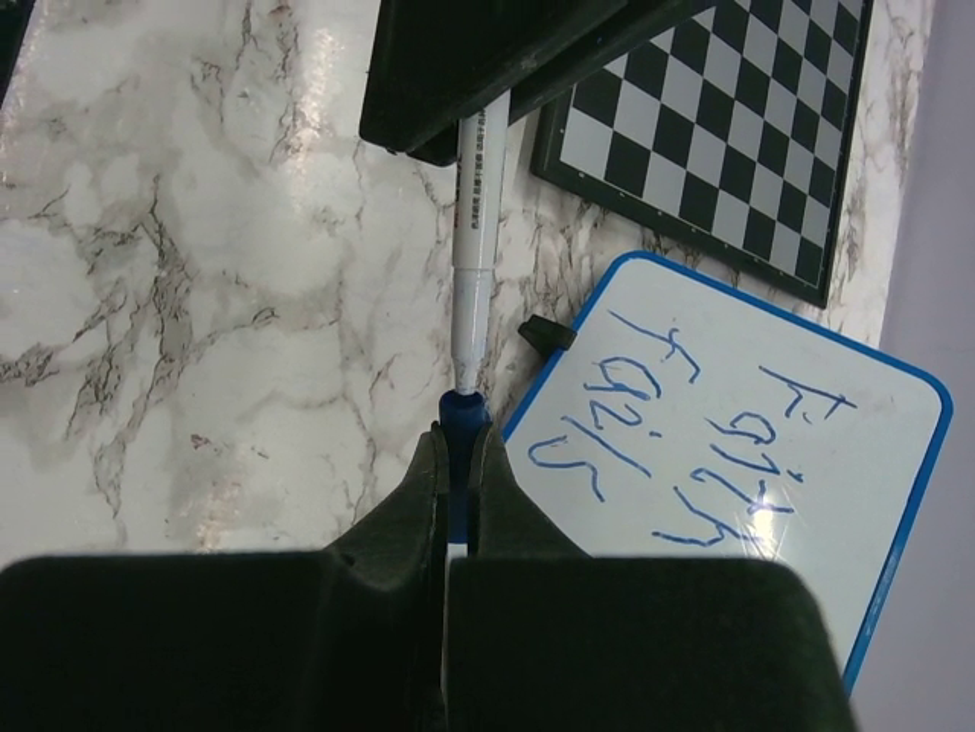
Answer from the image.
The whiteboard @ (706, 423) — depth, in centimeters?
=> Depth: 34.2 cm.
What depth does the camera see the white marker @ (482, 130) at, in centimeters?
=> Approximately 12.3 cm.
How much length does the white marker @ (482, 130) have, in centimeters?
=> It's 6.2 cm long.
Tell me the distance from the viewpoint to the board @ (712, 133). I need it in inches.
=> 17.3 in from the camera.
